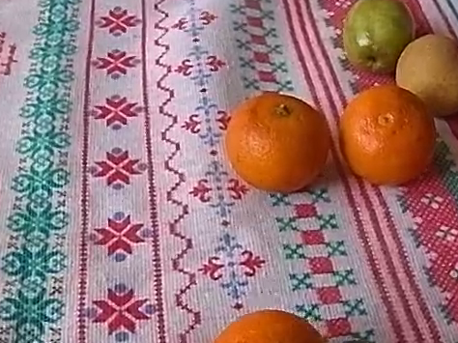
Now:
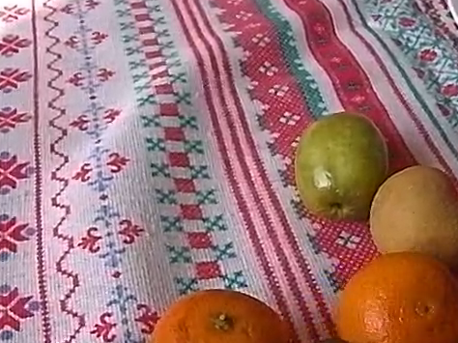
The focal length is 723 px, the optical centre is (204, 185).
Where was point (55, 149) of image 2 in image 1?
[158, 7]
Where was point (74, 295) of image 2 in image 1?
[170, 102]
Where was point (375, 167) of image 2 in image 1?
[402, 33]
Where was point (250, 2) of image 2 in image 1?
out of view
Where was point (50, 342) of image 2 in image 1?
[150, 133]
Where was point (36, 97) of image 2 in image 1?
out of view
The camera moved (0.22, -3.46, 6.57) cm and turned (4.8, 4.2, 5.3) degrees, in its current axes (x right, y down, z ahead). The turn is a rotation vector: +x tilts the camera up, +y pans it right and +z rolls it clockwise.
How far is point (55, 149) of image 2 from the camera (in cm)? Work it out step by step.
Same point in image 1: (158, 7)
Lens distortion: small
With the camera's turn undone = (158, 7) rotated by (-4.8, -4.2, -5.3) degrees = (92, 76)
Parallax in y = 76 - 149 = -73 px
Pixels from centre = 76 - 185 = -109 px
Depth = (focal length * move down - pixels from centre * move ahead) / parallax = (723 * (-3.46) - (-109) * 6.57) / (-73) = (-2501.58 - (-716.13)) / (-73) = -1785.45 / (-73) = 24.5 cm
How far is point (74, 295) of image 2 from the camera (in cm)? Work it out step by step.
Same point in image 1: (170, 102)
Lens distortion: small
With the camera's turn undone = (170, 102) rotated by (-4.8, -4.2, -5.3) degrees = (112, 168)
Parallax in y = 168 - 295 = -127 px
Pixels from centre = 168 - 185 = -17 px
Depth = (focal length * move down - pixels from centre * move ahead) / parallax = (723 * (-3.46) - (-17) * 6.57) / (-127) = (-2501.58 - (-111.69)) / (-127) = -2389.89 / (-127) = 18.8 cm
